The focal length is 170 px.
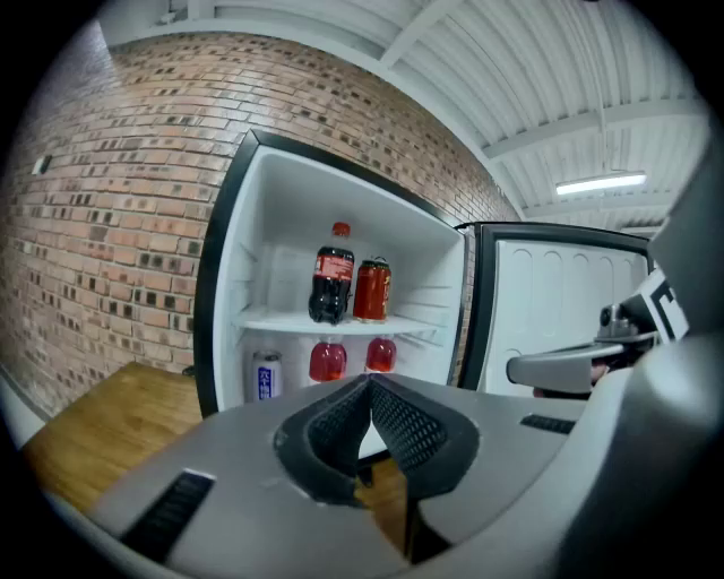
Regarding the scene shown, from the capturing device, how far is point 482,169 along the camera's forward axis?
4.397 feet

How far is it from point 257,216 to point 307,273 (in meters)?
0.180

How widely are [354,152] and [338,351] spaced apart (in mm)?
786

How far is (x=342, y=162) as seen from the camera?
191mm

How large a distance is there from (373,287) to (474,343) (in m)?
0.213

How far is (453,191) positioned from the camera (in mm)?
1028

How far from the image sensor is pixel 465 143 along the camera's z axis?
3.845 ft

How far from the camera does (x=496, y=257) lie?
10.57 inches

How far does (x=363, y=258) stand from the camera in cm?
44.3

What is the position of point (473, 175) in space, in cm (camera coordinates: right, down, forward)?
(98.5, -101.8, 121.5)

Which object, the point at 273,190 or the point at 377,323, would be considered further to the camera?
the point at 377,323

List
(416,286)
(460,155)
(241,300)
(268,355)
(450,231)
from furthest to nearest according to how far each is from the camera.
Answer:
(460,155), (416,286), (450,231), (268,355), (241,300)

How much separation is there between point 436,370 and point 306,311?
30.8 cm

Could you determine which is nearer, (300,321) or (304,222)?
(300,321)

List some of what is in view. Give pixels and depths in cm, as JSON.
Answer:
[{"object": "dark cola bottle", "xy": [332, 287], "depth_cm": 24.6}, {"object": "small blue-and-white can", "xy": [266, 374], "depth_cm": 23.0}, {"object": "red can", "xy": [370, 291], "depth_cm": 31.2}]

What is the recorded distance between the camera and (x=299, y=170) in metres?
0.184

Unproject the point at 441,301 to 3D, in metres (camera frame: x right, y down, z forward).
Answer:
(0.166, 0.027, 0.345)

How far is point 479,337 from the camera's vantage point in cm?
26.9
